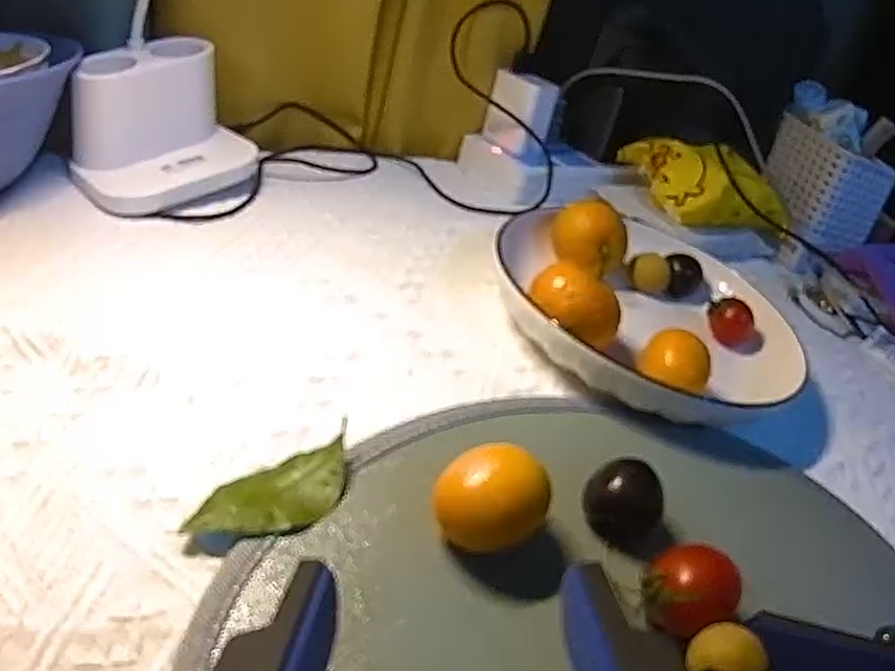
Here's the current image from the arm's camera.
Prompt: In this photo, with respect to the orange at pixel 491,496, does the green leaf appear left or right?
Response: left

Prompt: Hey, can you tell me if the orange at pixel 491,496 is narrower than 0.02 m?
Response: no

